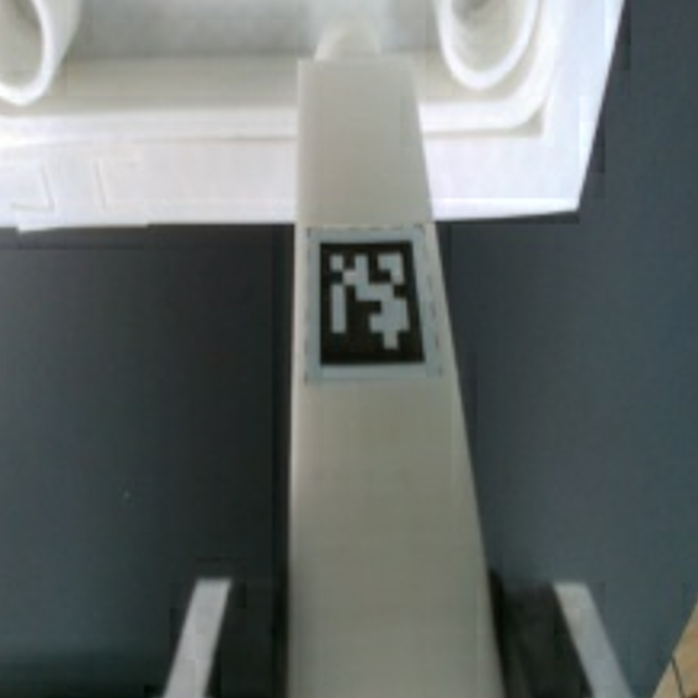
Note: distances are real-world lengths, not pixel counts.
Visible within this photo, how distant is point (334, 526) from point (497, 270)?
193 millimetres

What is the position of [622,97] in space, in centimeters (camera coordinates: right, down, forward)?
(11.8, -6.1, 21.8)

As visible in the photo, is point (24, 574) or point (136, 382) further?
point (24, 574)

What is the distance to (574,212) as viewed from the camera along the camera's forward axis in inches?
9.46

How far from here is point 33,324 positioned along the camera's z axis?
259 millimetres

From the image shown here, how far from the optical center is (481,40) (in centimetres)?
18.6

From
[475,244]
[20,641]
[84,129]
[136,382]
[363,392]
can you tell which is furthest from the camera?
[20,641]

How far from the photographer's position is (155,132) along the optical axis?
0.618ft

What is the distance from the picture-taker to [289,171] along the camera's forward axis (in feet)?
0.64

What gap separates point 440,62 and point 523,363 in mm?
121

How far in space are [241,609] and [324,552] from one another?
1.3 cm

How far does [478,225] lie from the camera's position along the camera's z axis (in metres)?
0.24

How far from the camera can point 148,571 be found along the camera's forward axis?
0.34 metres

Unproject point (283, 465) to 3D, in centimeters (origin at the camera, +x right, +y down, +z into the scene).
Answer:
(-4.0, 4.0, 30.5)

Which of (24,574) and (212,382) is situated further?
(24,574)

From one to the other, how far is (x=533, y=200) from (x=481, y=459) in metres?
0.13

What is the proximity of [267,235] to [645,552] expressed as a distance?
11.29 inches

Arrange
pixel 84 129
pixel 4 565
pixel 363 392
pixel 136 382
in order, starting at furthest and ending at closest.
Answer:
1. pixel 4 565
2. pixel 136 382
3. pixel 84 129
4. pixel 363 392

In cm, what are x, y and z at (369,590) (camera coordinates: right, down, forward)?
(0.3, 2.0, 7.5)

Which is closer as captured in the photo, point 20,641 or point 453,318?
point 453,318

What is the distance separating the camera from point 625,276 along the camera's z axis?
25.6 centimetres

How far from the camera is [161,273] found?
24.9cm

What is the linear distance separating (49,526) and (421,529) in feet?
1.04
